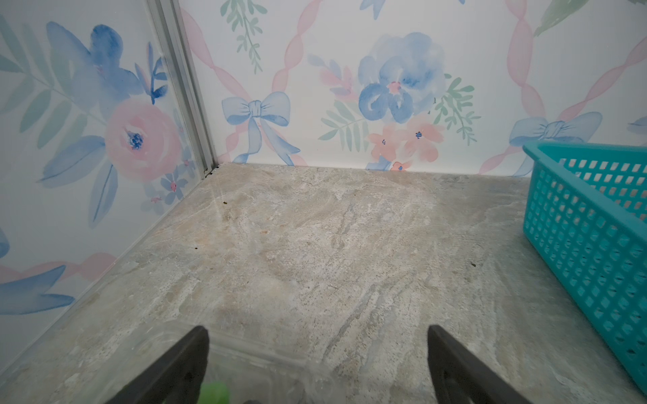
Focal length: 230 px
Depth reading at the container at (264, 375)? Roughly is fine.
18 cm.
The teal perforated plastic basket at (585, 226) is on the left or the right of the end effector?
Right.
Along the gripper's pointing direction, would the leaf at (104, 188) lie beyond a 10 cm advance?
Yes.
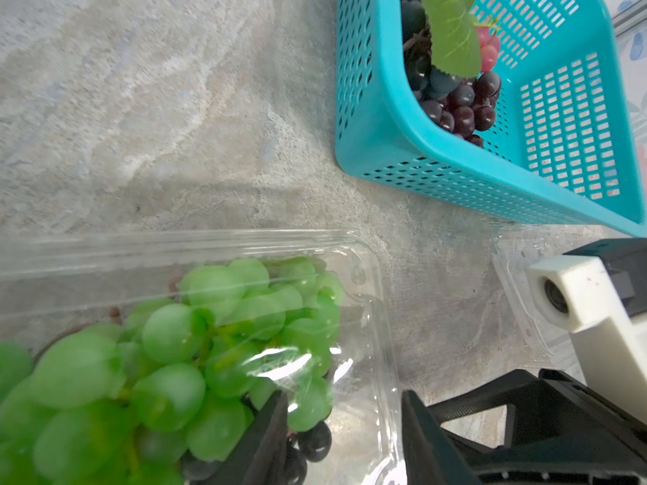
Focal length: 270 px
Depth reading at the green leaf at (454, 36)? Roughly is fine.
14 cm.
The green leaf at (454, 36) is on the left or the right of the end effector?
Right.
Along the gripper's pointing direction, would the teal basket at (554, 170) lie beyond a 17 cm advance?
Yes.
